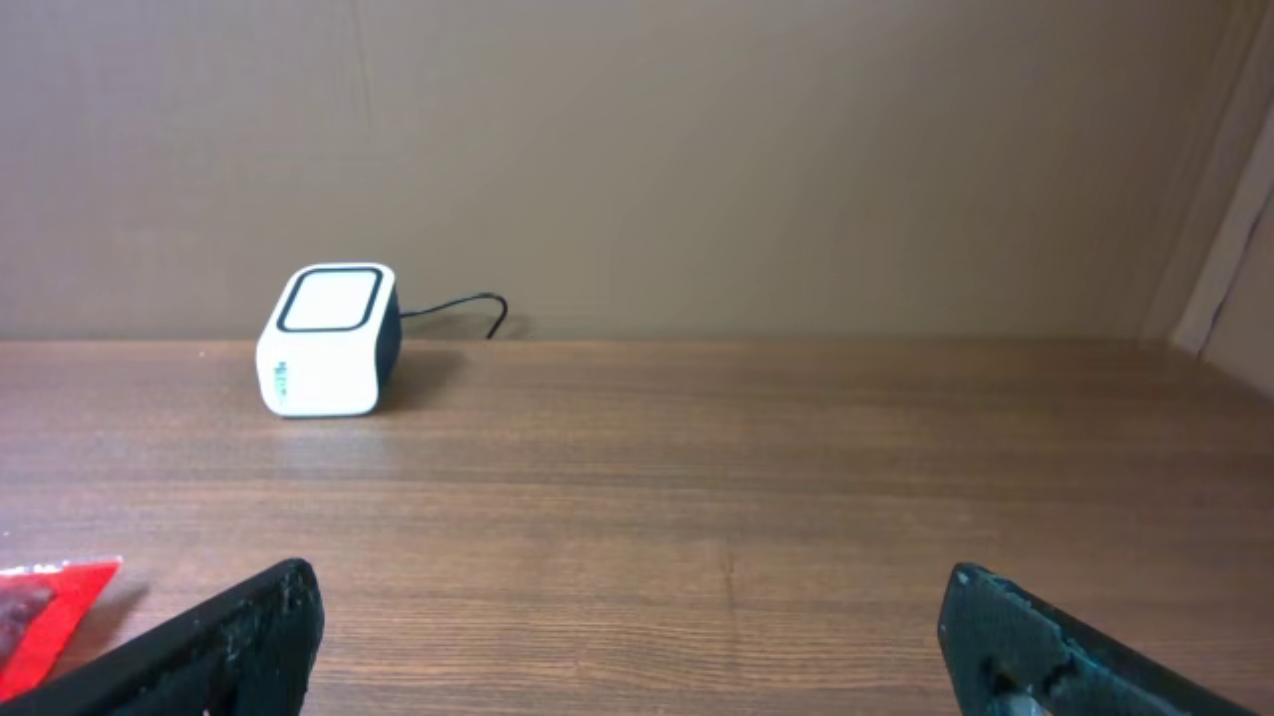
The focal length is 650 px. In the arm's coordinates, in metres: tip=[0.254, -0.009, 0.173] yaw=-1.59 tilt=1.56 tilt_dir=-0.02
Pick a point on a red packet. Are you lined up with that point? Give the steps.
Red packet: pixel (50, 593)
Where the gripper would land if lowered vertically: below the picture
Offset right in the picture ≈ -0.278 m
Offset up in the picture ≈ 0.156 m
Picture right, in the arm's axes = (cos(yaw), sin(yaw)) = (cos(-1.59), sin(-1.59)) = (-0.019, -1.000)
Picture up, in the arm's axes = (-sin(yaw), cos(yaw)) = (1.000, -0.019)
Move = offset right × picture right + offset up × picture up = -0.278 × (-0.019, -1.000) + 0.156 × (1.000, -0.019) = (0.161, 0.275) m
Goal = tip + move = (0.254, -0.009) + (0.161, 0.275) = (0.415, 0.266) m
Distance to move = √(0.161² + 0.275²) = 0.319 m
Lined up (within 0.02 m)? 0.319 ≥ 0.02, so no
